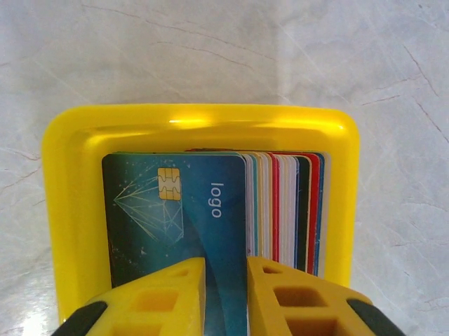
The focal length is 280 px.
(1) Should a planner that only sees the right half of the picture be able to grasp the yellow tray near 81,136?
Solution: No.
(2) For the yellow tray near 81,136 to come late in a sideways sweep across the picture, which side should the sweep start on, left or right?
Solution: Right.
